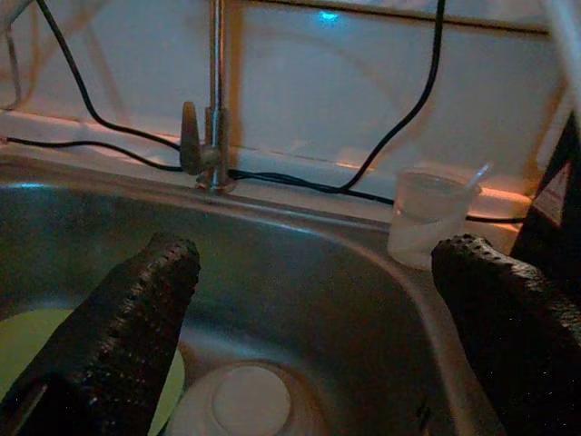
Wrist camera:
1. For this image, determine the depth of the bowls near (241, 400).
322 millimeters, roughly.
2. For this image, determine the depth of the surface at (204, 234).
368 millimeters, roughly.
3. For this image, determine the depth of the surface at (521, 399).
68 millimeters, roughly.
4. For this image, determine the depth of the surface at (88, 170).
411 millimeters, roughly.
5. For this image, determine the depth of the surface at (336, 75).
377 millimeters, roughly.
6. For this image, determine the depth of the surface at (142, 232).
381 millimeters, roughly.
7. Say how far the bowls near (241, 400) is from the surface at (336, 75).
Close to 327 millimeters.
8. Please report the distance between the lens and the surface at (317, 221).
363 millimeters from the camera.
